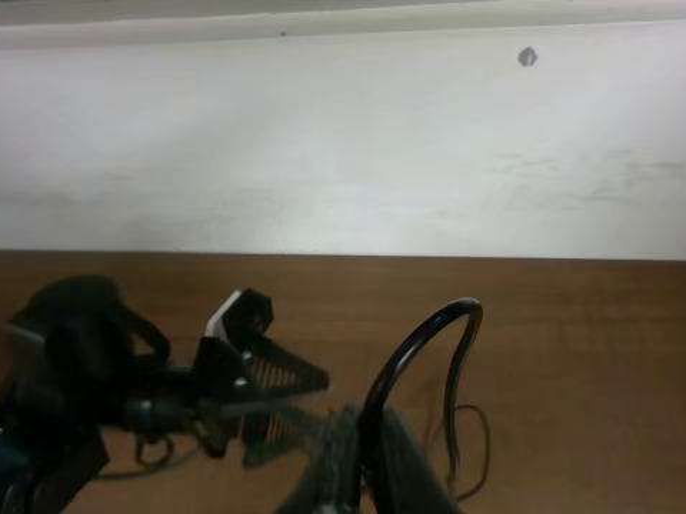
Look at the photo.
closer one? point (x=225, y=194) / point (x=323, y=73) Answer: Point (x=323, y=73)
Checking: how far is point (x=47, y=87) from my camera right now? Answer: 22.0 inches
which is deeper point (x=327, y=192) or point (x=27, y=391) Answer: Point (x=327, y=192)
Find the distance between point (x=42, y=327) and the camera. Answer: 11.7 inches
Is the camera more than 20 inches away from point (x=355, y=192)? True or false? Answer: True
